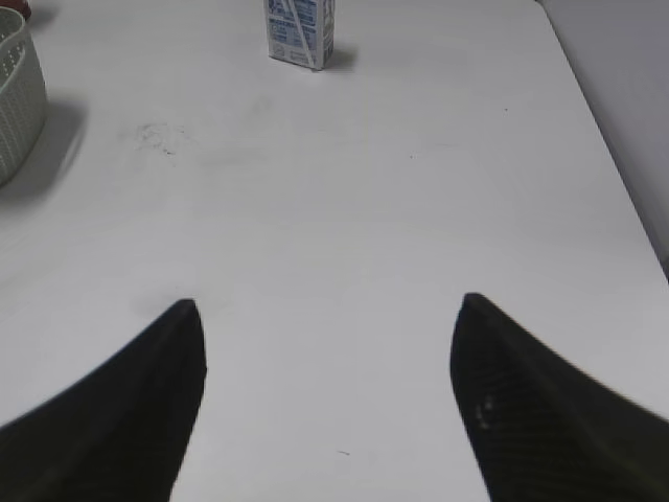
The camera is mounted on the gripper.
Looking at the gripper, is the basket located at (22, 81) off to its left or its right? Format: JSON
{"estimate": "left"}
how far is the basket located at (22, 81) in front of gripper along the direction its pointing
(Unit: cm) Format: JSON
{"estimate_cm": 34.3}
